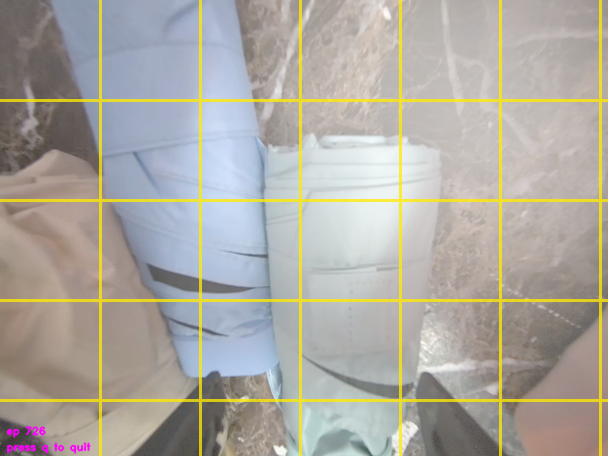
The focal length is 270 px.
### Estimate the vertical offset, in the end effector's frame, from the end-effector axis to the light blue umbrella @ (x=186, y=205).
up 0.054 m

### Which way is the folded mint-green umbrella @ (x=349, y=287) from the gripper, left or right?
right

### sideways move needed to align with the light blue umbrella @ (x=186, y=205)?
left 0.048 m

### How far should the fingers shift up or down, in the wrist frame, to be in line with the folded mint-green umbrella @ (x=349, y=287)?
up 0.031 m

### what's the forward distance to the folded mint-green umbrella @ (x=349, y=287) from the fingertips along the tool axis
0.014 m

